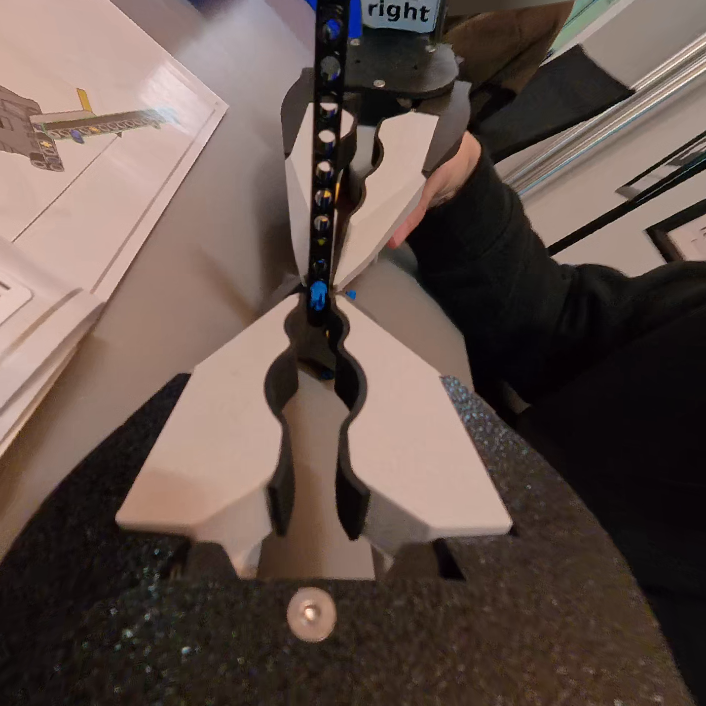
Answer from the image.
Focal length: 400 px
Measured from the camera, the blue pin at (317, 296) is 14 cm away.
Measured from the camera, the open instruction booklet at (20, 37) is 15 cm away.
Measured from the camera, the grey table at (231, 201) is 21 cm away.
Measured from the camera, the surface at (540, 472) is 8 cm away.
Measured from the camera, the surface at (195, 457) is 7 cm away.
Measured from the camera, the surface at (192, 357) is 15 cm away.
